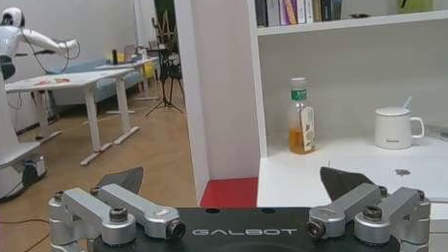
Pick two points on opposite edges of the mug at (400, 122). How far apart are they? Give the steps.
Real size ≈ 10.2 cm
Edges: (400, 107), (400, 148)
Size in the image = 148 − 107 = 41 px
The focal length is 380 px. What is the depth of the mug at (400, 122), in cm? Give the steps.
Distance = focal length × real size / size in the image = 380 × 10.2 / 41 = 94.5 cm
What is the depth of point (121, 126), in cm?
452.4
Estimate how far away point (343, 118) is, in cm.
117.8
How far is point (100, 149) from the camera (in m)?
3.600
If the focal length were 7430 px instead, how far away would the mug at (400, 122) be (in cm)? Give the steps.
Distance = focal length × real size / size in the image = 7430 × 10.2 / 41 = 1848.4 cm
